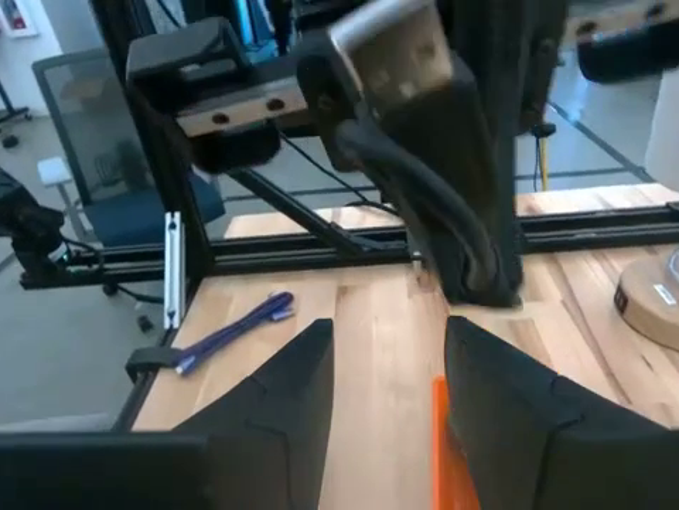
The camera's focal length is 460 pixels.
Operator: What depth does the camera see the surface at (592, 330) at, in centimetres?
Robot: 49.4 centimetres.
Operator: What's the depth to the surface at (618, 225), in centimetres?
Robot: 64.1 centimetres.
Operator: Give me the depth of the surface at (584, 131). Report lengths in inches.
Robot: 128.7 inches.
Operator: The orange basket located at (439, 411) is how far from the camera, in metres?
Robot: 0.368 metres.
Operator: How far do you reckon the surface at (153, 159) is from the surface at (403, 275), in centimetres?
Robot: 35.3 centimetres.
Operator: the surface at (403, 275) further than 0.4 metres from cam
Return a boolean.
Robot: True
